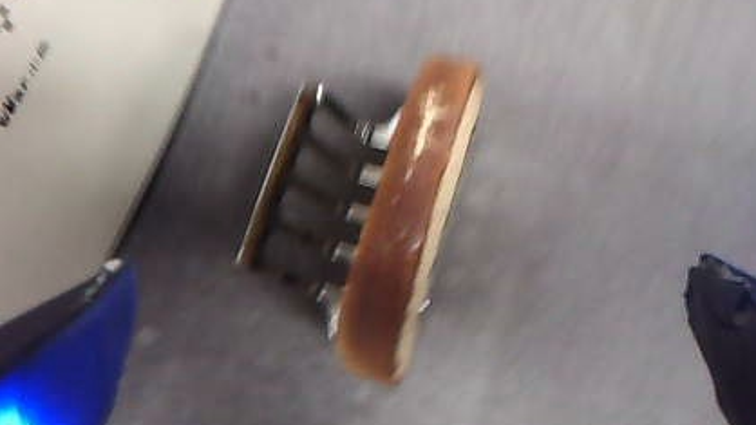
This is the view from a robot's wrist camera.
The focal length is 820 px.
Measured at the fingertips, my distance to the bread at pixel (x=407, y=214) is 4.0 in.
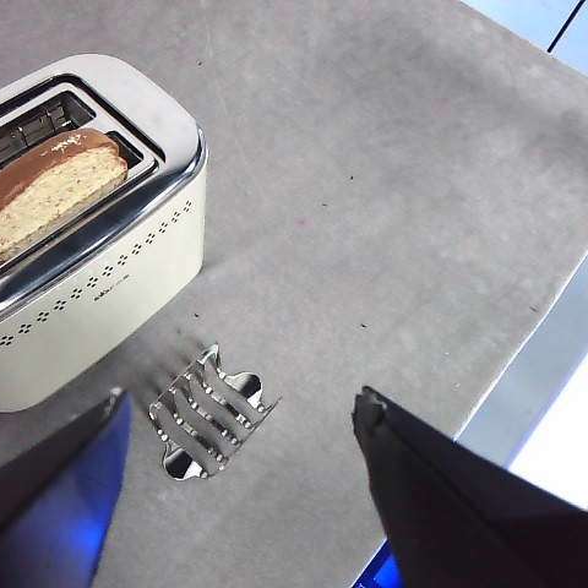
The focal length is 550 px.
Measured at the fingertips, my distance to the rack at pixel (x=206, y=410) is 15.0 in.
